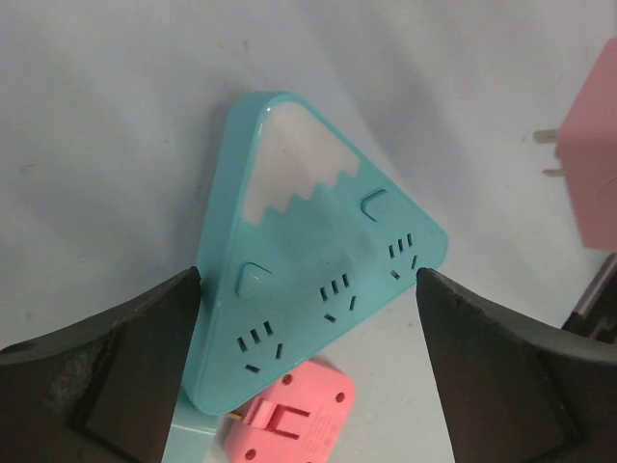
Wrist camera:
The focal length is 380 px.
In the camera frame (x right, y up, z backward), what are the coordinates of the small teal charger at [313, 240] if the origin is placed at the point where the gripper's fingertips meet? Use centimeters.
(0.3, 1.5, -1.2)
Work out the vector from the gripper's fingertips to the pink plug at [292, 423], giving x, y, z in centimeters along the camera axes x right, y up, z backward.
(-0.8, -8.0, -4.3)
